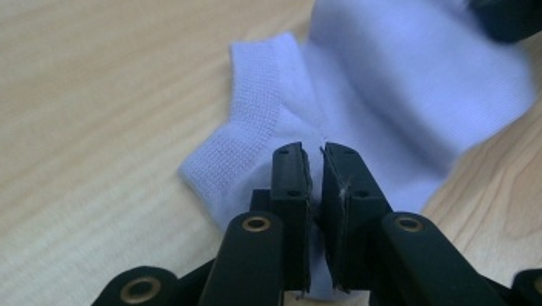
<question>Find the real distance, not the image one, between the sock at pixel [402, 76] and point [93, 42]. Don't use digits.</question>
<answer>Thirteen centimetres.</answer>
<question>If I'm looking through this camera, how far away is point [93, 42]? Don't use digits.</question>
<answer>Fifteen centimetres.</answer>
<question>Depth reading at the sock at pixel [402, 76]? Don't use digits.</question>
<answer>Twelve centimetres.</answer>
